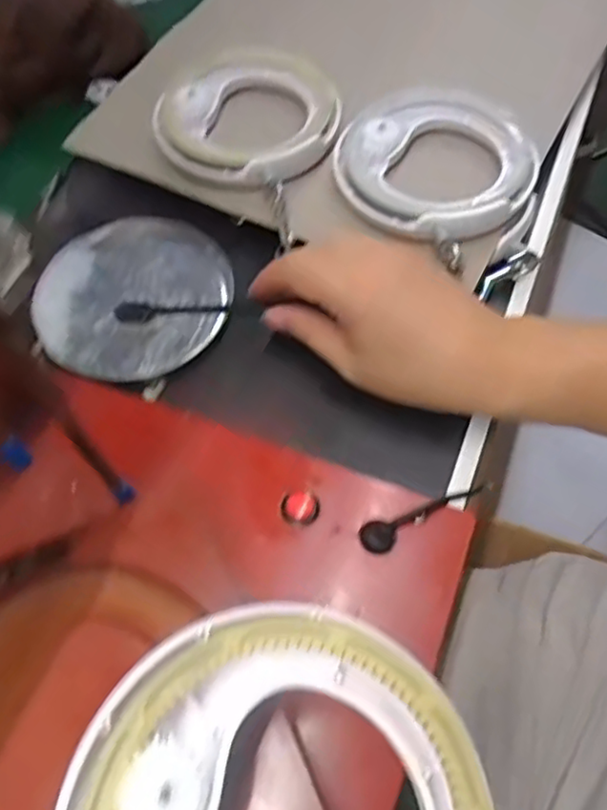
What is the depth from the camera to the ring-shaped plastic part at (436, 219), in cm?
44.3
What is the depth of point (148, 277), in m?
0.432
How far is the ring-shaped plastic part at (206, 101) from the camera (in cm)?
47.9
